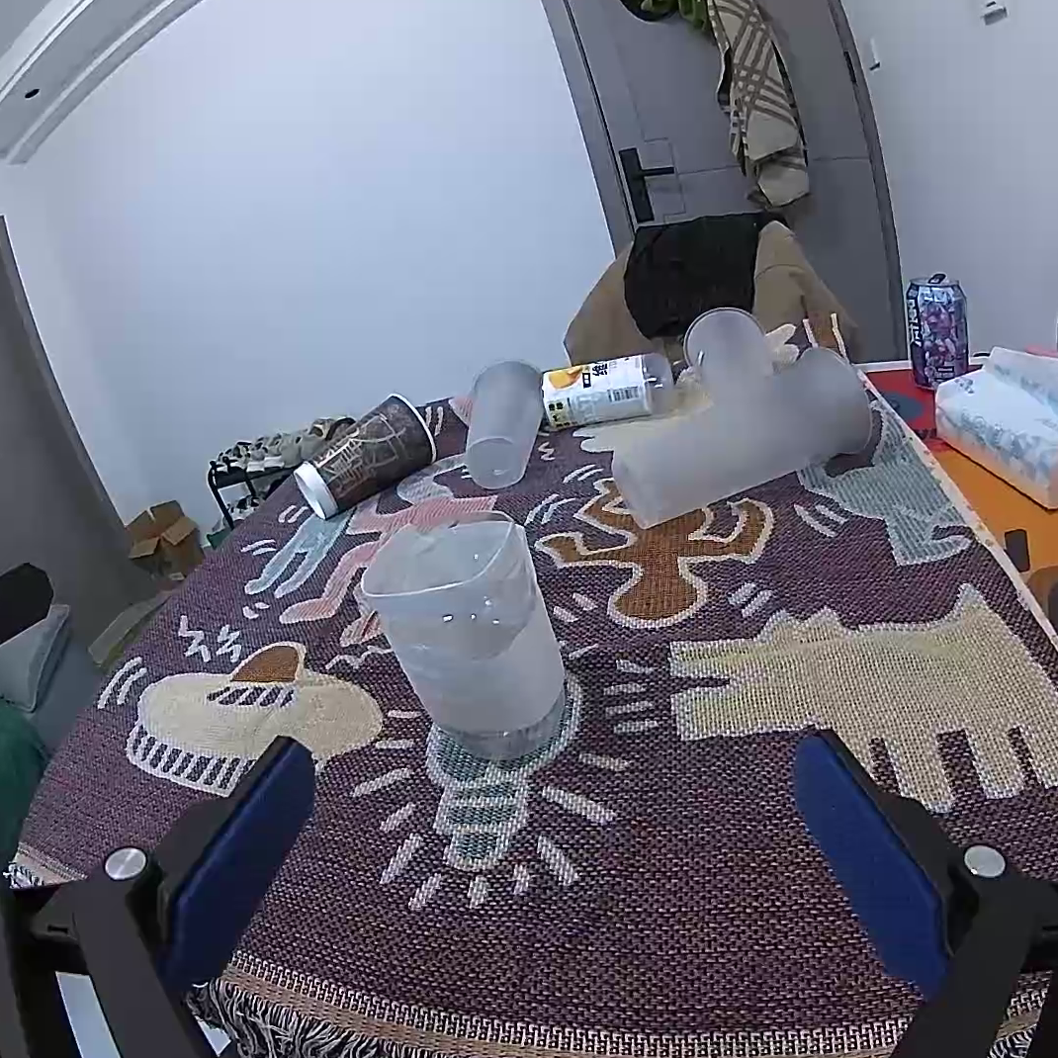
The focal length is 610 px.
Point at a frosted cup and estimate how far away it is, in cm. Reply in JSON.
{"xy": [504, 412], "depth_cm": 56.9}
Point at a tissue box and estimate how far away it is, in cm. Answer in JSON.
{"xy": [1015, 417], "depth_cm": 33.0}
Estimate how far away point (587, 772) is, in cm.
26.2
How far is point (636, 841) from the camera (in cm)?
22.5
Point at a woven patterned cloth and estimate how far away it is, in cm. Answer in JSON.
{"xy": [603, 939], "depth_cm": 19.1}
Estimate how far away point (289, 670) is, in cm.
38.4
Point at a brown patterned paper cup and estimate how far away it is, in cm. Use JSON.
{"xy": [390, 439], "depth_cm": 60.0}
